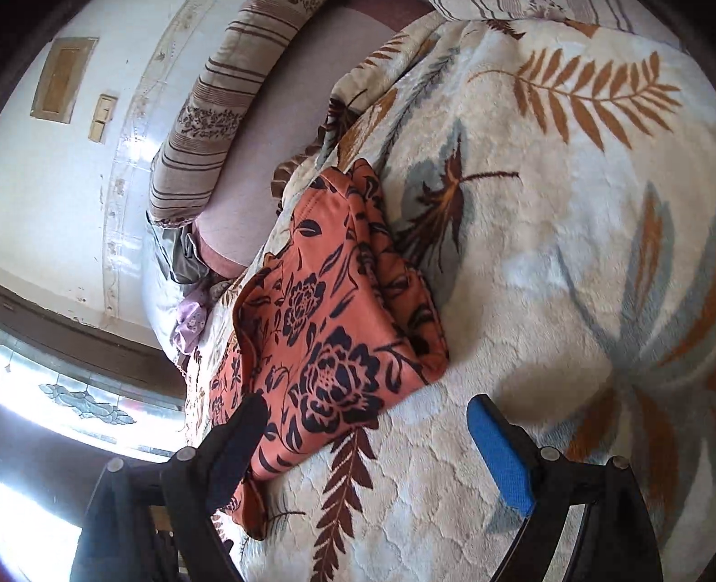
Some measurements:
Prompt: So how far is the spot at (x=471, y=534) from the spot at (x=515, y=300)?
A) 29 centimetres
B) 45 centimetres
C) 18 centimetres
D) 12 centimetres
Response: D)

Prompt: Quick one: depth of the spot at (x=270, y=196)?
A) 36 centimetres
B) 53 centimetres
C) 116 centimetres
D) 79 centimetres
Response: B)

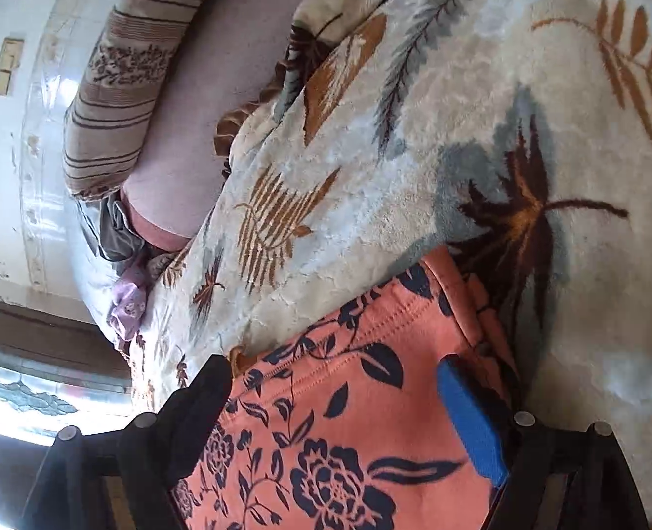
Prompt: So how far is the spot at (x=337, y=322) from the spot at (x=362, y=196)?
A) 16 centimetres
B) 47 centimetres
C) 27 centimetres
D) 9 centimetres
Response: D)

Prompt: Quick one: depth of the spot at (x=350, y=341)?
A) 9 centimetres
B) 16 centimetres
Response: B)

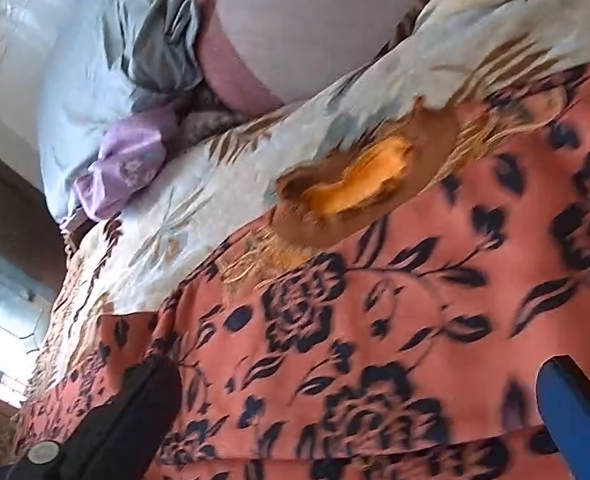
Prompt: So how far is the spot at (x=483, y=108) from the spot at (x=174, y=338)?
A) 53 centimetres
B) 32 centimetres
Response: B)

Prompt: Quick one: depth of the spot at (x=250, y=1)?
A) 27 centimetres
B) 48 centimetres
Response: B)

